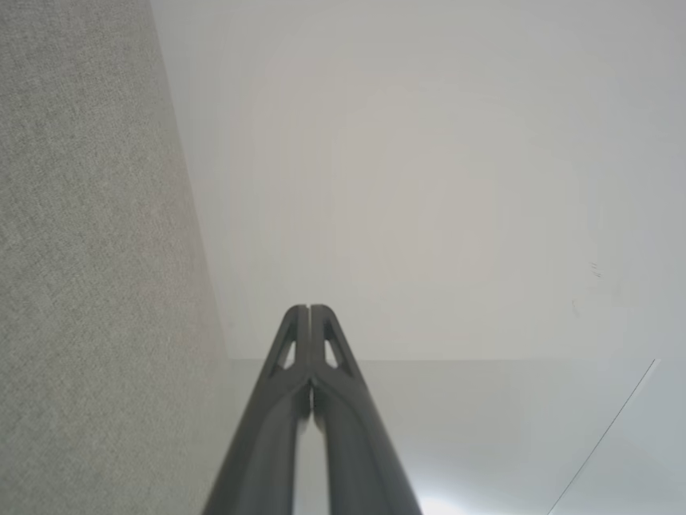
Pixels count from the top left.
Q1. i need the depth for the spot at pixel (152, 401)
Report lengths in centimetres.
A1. Roughly 27.4 cm

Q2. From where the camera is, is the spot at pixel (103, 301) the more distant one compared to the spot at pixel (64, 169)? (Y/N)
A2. Y

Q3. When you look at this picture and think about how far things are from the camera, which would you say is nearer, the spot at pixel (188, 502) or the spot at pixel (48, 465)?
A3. The spot at pixel (48, 465)

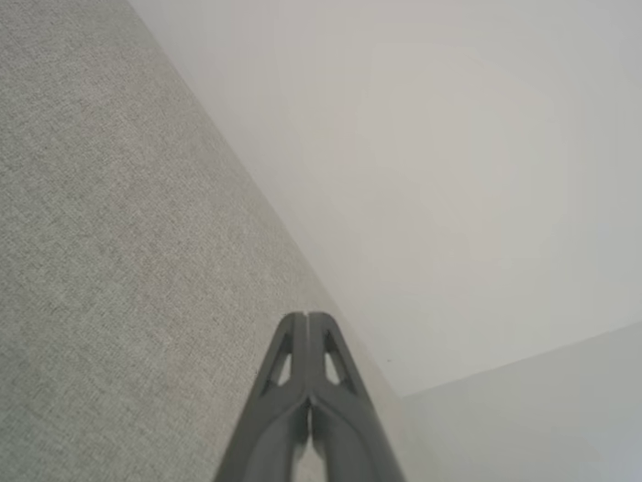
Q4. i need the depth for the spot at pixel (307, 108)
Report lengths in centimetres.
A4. Roughly 59.2 cm

